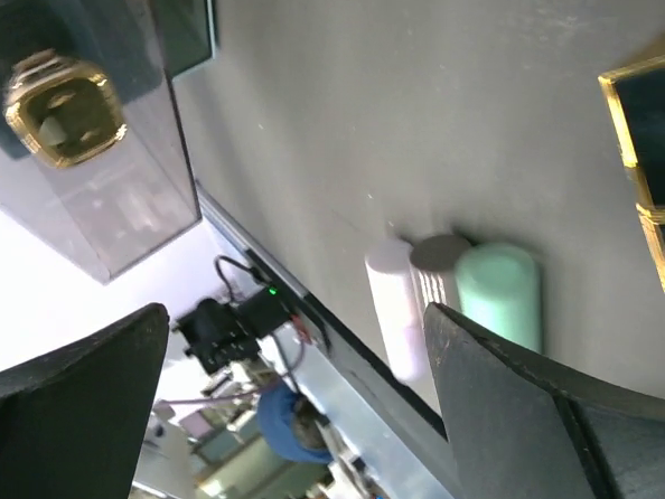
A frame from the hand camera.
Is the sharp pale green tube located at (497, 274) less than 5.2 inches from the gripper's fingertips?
Yes.
